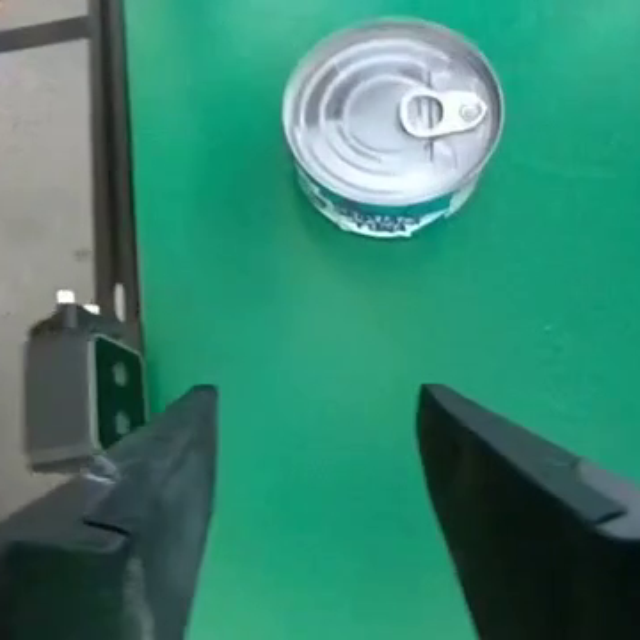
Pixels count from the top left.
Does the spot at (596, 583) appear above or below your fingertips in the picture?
below
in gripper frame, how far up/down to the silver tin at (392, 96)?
up: 58 millimeters
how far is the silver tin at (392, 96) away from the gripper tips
170 millimeters
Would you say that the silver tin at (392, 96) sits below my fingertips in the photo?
no
